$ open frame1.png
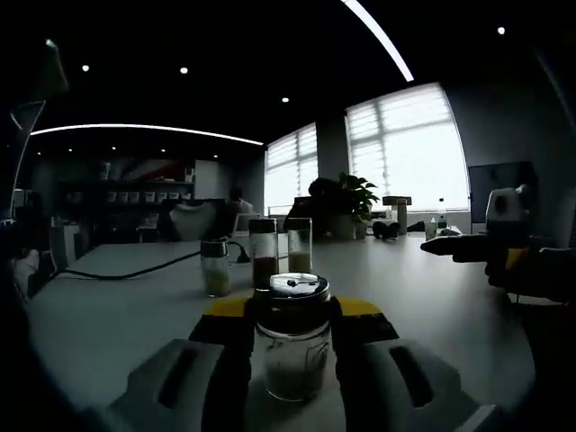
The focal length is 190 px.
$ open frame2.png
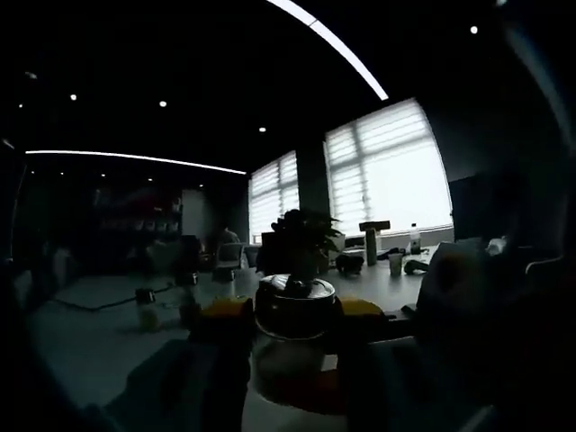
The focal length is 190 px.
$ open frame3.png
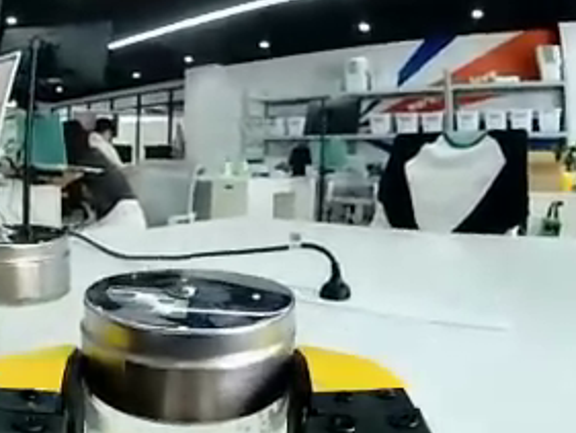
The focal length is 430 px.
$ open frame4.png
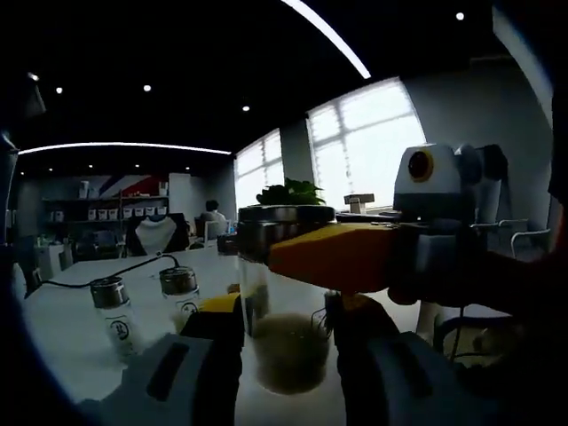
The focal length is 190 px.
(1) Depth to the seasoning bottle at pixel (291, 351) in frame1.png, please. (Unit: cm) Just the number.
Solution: 8
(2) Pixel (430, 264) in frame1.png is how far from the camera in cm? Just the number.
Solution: 38
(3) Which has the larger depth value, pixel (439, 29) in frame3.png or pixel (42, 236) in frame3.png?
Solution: pixel (439, 29) in frame3.png
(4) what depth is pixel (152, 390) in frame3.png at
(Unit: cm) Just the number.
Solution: 8
